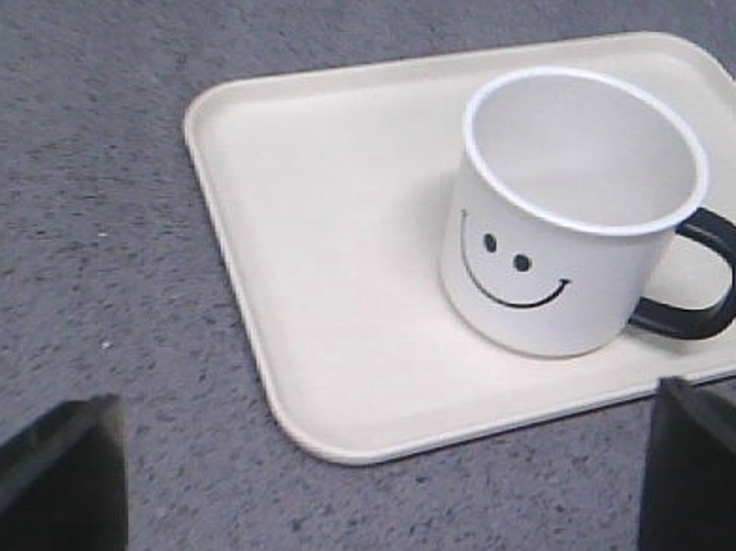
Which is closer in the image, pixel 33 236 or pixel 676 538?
pixel 676 538

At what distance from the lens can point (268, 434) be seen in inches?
13.91

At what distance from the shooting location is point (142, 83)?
47.4cm

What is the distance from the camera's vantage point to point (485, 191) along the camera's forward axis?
1.084 feet

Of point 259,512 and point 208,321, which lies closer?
point 259,512

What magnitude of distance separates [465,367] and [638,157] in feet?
0.369

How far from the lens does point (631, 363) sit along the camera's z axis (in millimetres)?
390

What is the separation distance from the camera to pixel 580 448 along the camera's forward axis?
1.197 feet

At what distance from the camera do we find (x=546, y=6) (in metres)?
0.561

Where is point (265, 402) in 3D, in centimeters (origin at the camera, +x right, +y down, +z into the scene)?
(-4.0, 4.9, 36.2)

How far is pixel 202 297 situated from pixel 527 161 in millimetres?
150

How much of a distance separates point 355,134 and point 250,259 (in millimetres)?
98

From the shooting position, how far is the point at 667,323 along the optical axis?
379 mm

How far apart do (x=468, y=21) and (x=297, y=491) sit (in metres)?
0.317

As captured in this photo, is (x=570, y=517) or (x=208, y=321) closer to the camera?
(x=570, y=517)

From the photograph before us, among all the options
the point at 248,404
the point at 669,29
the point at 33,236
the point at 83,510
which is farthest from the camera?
the point at 669,29

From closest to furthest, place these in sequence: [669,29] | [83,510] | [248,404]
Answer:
[83,510] < [248,404] < [669,29]

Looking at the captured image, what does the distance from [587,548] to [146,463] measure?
0.163 metres

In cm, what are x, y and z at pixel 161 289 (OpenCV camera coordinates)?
(-8.7, 0.6, 39.1)

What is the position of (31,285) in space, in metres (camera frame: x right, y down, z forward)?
(-0.138, 0.004, 0.386)

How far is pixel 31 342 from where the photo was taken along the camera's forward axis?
1.207ft

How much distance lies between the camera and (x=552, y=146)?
0.395 meters

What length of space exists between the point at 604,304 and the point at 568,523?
0.082m
